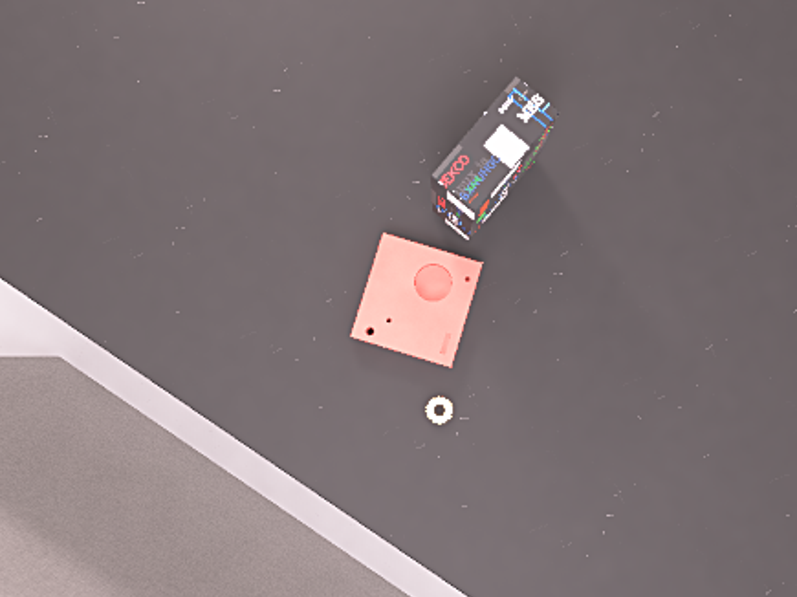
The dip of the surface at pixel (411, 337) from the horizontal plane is 0 deg.
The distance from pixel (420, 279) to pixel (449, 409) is 13.3 cm.
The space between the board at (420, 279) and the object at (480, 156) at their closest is 2.1 cm.
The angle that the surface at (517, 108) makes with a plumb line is 90 deg.
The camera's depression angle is 84 deg.
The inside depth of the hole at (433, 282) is 1.3 cm.
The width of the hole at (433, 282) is 3.8 cm.
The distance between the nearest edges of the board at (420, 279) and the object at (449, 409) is 3.1 cm.
